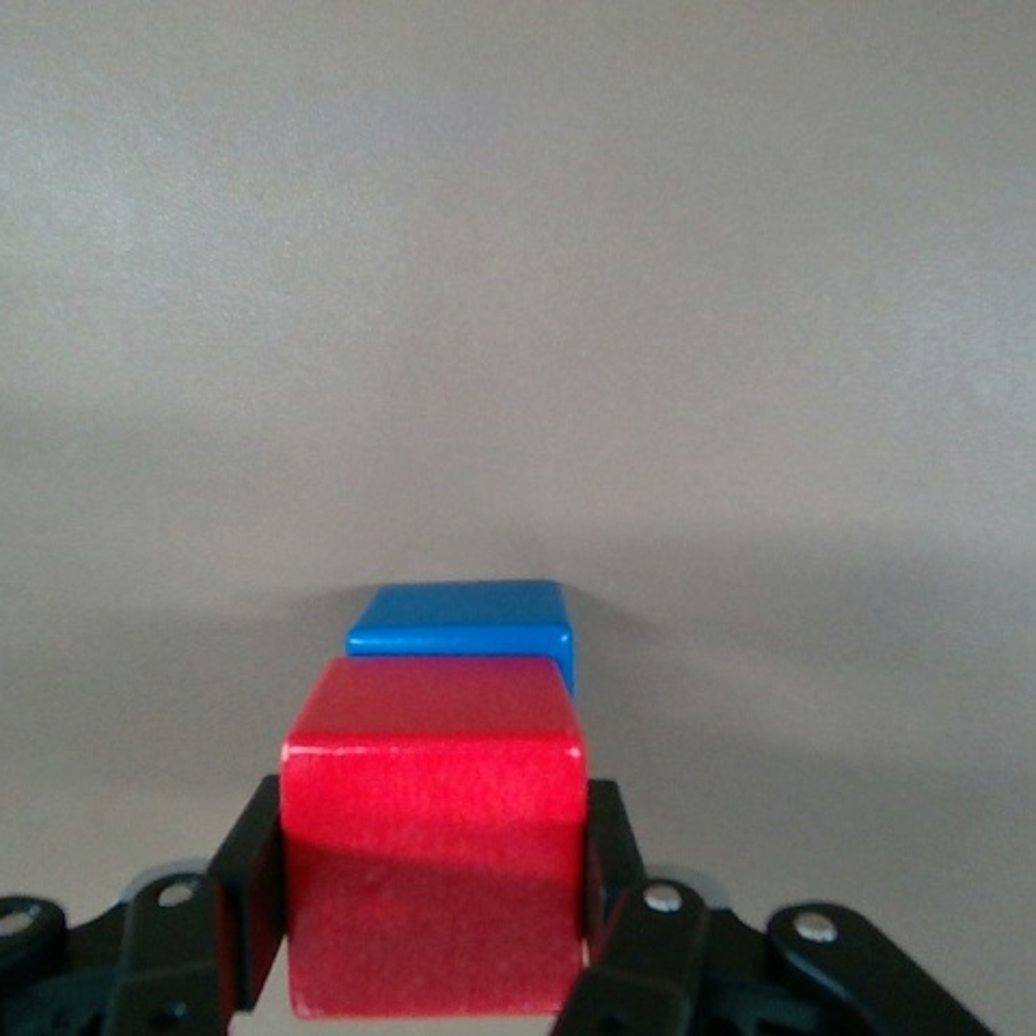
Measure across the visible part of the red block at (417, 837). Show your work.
Actual size: about 4.8 cm
Edge pixels: (285, 837), (581, 837)
Size in pixels = 581 - 285 = 296 px
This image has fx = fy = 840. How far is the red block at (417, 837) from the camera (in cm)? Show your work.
Depth = focal length * actual size / size in pixels = 840 * 4.8 / 296 = 13.6 cm
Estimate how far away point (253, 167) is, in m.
0.213
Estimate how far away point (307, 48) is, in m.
0.209
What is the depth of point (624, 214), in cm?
21.4
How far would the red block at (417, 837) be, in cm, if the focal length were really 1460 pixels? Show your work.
Depth = focal length * actual size / size in pixels = 1460 * 4.8 / 296 = 23.7 cm
